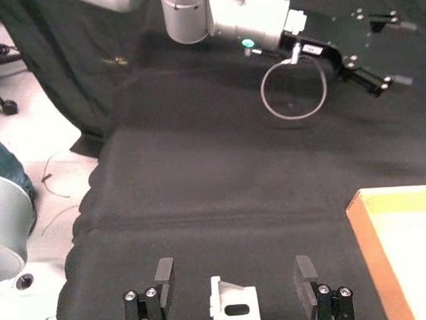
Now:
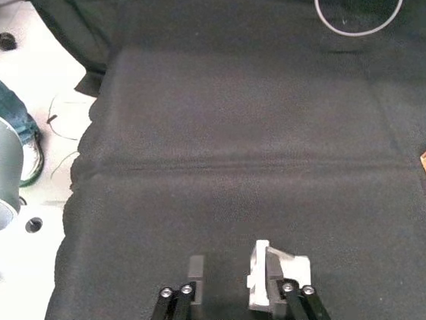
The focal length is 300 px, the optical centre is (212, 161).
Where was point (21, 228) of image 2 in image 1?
[13, 285]
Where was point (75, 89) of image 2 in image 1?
[70, 149]
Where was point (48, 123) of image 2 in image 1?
[43, 182]
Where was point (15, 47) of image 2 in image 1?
[17, 112]
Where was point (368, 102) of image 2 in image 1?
[307, 167]
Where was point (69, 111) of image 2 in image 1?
[63, 170]
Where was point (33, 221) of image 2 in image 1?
[24, 278]
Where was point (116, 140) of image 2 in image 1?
[110, 202]
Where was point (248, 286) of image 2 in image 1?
[211, 315]
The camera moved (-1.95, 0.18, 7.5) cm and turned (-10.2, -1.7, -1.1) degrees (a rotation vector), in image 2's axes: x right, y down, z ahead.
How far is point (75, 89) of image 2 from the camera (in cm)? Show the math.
Same point in image 1: (70, 149)
Lens distortion: small
Without the rotation = (70, 149) rotated by (10.2, 1.7, 1.1) degrees = (78, 92)
Parallax in x = 78 - 75 = 3 px, too small to triangulate
Estimated depth ≈ 120.9 cm
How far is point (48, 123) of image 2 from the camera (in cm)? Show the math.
Same point in image 1: (43, 182)
Lens distortion: small
Without the rotation = (43, 182) rotated by (10.2, 1.7, 1.1) degrees = (54, 125)
Parallax in x = 54 - 48 = 6 px, too small to triangulate
Estimated depth ≈ 112.9 cm
